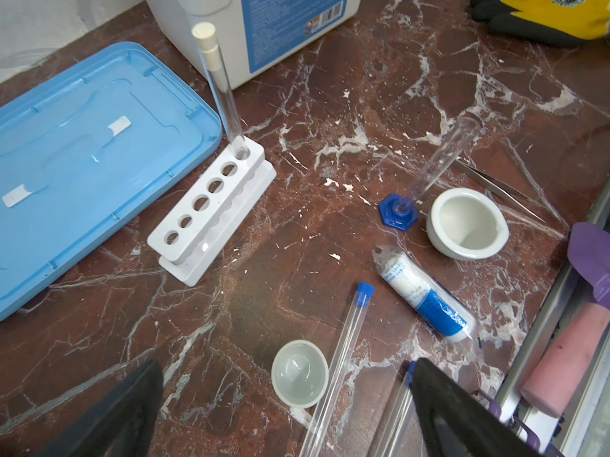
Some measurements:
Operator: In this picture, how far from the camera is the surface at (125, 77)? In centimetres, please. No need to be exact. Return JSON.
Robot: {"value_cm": 35}
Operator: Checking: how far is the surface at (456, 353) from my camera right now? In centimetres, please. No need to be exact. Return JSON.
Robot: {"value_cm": 25}
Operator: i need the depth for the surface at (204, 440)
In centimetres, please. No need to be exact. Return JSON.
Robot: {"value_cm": 21}
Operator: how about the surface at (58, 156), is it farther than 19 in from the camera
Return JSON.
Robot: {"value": false}
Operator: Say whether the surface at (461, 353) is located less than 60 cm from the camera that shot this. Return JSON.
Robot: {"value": true}
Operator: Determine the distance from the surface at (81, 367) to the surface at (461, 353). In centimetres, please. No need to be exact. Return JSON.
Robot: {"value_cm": 36}
